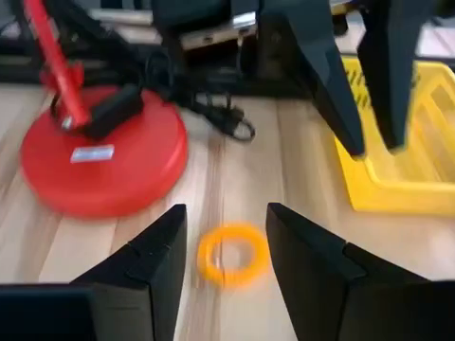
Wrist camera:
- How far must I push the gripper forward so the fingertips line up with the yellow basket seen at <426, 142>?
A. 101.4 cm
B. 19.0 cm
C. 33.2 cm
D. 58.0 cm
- B
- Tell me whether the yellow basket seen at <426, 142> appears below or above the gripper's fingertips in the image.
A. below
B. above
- B
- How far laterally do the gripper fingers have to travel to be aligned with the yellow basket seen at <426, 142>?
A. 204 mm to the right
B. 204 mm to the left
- A
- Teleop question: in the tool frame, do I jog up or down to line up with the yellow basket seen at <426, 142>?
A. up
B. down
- B
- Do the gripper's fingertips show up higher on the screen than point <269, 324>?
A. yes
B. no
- A
